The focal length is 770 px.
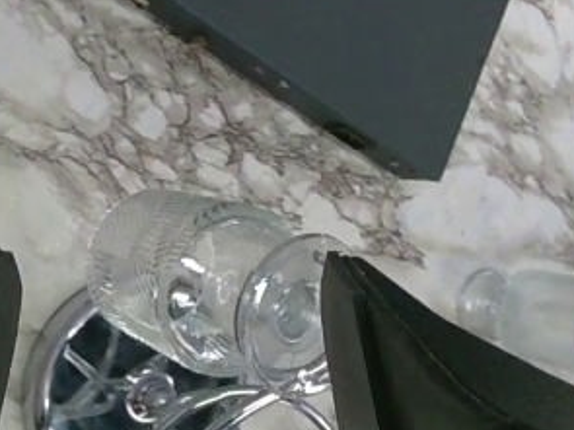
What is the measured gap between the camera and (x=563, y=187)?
0.705m

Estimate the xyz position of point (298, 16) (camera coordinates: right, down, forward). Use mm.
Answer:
(7, -128, 488)

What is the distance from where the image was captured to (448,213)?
0.630 m

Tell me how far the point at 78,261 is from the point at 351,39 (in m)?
0.230

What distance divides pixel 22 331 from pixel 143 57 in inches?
7.30

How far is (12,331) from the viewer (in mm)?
144

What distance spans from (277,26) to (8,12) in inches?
6.49

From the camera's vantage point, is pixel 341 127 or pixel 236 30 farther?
pixel 341 127

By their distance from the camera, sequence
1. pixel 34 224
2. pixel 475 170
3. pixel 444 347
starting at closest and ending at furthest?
pixel 444 347 < pixel 34 224 < pixel 475 170

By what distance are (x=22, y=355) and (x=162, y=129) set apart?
0.165m

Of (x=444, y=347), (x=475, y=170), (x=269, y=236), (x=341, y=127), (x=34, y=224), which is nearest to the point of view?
(x=444, y=347)

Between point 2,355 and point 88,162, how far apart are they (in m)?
0.341

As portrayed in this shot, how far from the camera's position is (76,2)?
1.475 ft

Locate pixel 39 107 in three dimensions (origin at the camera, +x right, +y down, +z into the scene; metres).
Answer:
(-0.148, -0.064, 0.442)

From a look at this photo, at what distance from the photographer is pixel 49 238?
0.451 metres

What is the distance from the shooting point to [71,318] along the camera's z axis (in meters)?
0.449

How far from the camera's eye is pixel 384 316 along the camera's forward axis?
11.0 centimetres

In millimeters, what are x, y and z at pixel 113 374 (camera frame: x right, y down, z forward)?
(-107, 98, 464)

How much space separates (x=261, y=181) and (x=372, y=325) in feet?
1.377

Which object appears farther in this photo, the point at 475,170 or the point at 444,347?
the point at 475,170

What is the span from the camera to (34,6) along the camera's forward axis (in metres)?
0.435

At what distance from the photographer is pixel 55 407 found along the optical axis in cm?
44.9

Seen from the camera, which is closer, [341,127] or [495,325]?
[341,127]
